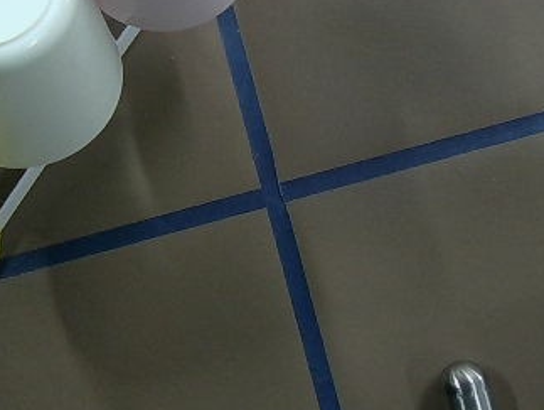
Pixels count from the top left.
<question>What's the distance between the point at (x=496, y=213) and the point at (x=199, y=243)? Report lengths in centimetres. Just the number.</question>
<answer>14.6</answer>
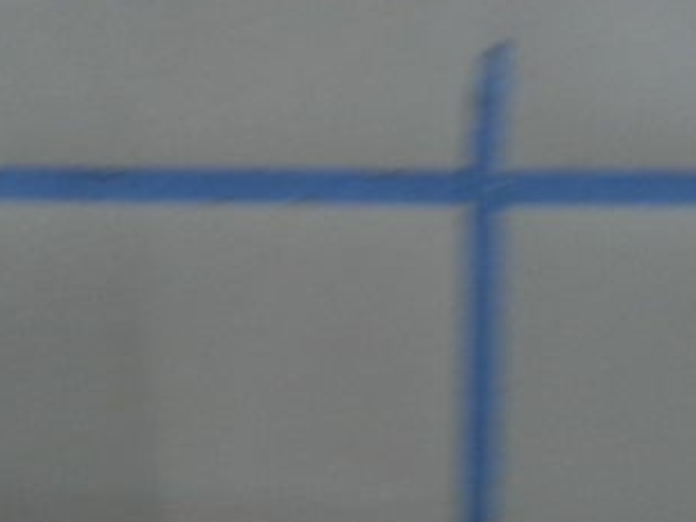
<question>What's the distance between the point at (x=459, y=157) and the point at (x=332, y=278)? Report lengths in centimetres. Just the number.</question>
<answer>4.7</answer>
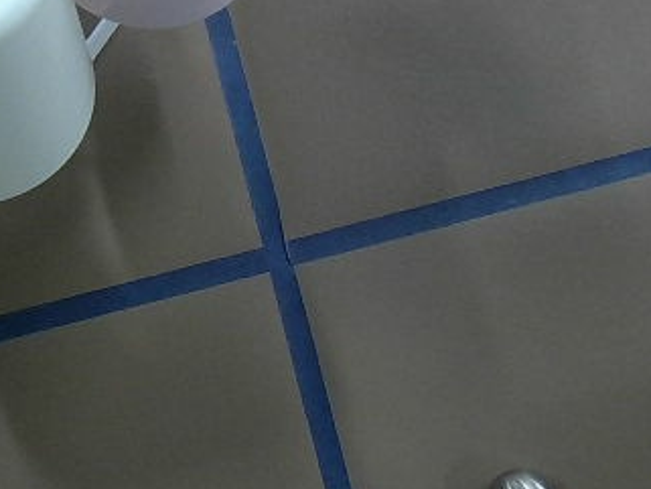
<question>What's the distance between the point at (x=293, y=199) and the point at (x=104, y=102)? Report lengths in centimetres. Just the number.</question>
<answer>8.1</answer>
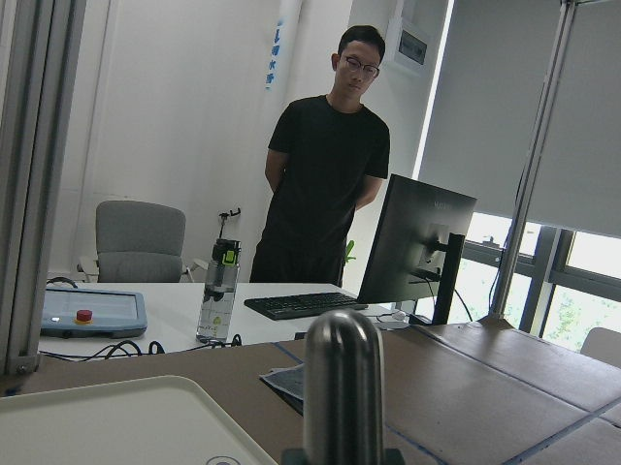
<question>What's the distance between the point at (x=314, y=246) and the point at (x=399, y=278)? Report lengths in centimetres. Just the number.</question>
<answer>63.2</answer>
